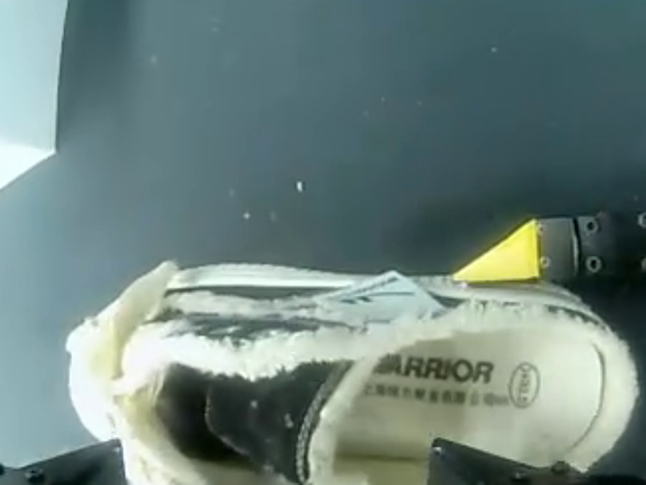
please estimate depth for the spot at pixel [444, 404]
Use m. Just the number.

0.152

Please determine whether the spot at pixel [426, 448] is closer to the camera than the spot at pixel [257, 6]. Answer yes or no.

Yes

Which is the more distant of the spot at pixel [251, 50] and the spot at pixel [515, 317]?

spot at pixel [251, 50]

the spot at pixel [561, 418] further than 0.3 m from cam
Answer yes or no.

No

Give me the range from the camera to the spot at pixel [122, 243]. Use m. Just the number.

0.240

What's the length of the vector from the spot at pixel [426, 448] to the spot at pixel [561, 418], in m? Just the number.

0.056

